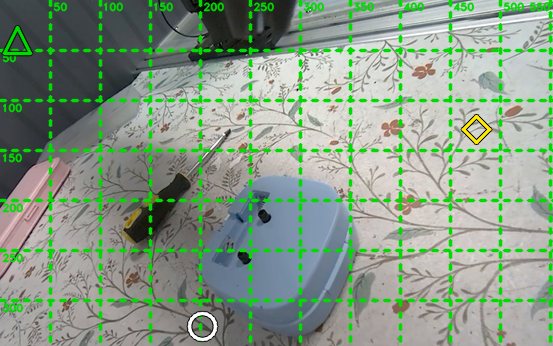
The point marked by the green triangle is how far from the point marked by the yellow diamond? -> roughly 69.5 centimeters
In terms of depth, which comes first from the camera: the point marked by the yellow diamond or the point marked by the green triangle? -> the point marked by the yellow diamond
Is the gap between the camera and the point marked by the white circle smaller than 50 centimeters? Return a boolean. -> true
